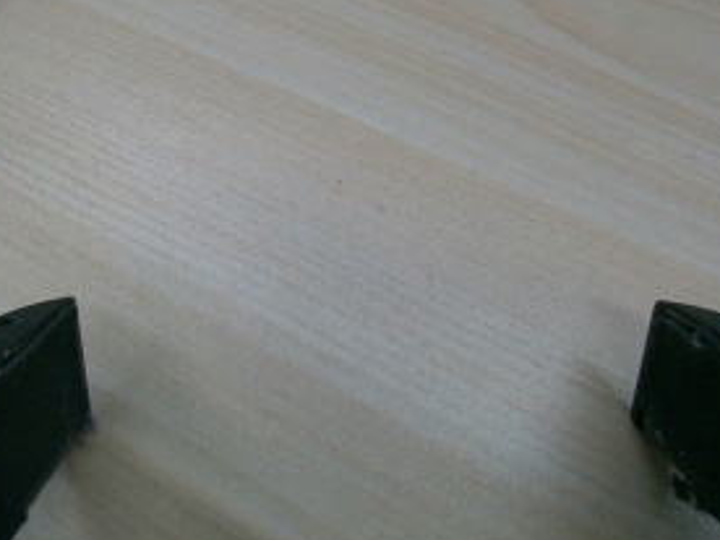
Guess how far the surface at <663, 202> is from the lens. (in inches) The distance between the lens and the surface at <663, 202> is 5.1 in.
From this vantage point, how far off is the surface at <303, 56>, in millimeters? Relative to the camera, the surface at <303, 56> sits at a depth of 141 mm.
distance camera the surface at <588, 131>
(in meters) From the lens, the surface at <588, 131> is about 0.136 m away.
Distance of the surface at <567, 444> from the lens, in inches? Measured from the camera, the surface at <567, 444> is 4.0 in away.
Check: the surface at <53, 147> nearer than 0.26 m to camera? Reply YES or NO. YES
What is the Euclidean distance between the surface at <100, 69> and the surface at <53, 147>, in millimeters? The straight-line distance between the surface at <100, 69> and the surface at <53, 147> is 25 mm.
